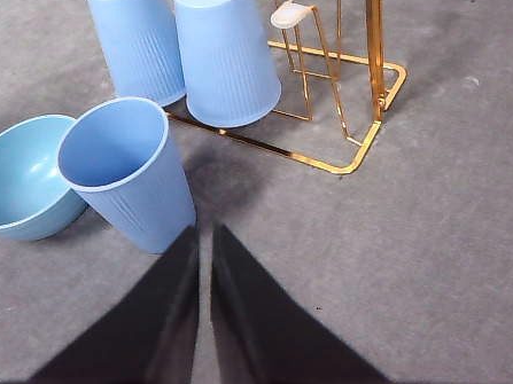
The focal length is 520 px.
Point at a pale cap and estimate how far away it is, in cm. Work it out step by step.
Location: (288, 16)
Edge pixels: (276, 28), (300, 4)
Apparent span = √((300 − 276)² + (28 − 4)²) = 34 px
Real span ≈ 2.3 cm
Distance = focal length × real span ÷ apparent span = 520 × 2.3 ÷ 34 = 35.2 cm
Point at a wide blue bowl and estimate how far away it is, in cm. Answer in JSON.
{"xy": [16, 178], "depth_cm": 48.2}
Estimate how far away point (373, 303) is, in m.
0.34
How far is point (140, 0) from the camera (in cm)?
40.6
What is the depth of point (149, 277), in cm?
9.5
